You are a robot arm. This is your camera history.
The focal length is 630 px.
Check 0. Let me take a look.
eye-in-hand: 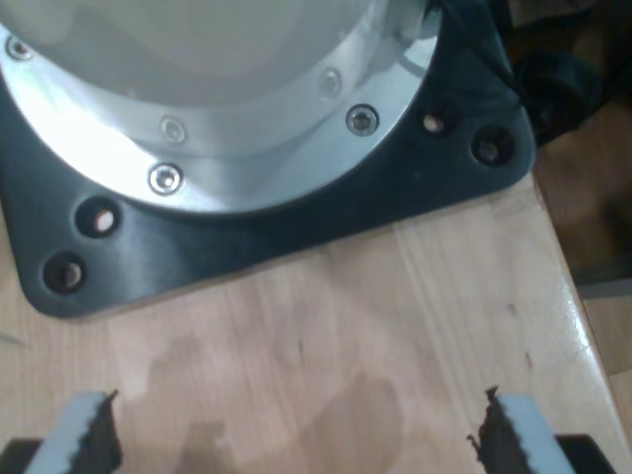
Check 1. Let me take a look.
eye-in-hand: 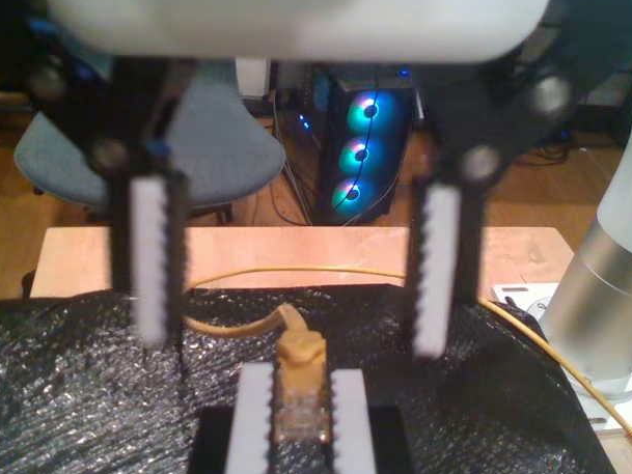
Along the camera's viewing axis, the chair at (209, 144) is 1.297 m out.
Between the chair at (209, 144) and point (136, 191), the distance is 1.179 m.
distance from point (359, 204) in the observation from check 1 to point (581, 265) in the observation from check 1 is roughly 1.310 m
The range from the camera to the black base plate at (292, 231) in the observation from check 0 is 0.176 m.
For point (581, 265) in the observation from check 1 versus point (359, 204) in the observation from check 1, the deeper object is point (359, 204) in the observation from check 1.
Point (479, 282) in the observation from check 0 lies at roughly 0.178 m from the camera.
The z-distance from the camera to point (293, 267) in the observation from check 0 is 0.179 m.
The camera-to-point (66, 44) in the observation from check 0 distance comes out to 0.113 m.
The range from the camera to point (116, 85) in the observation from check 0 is 0.126 m.
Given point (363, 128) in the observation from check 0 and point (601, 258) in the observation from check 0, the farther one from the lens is point (601, 258) in the observation from check 0.
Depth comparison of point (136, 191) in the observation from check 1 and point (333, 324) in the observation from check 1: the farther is point (333, 324) in the observation from check 1.
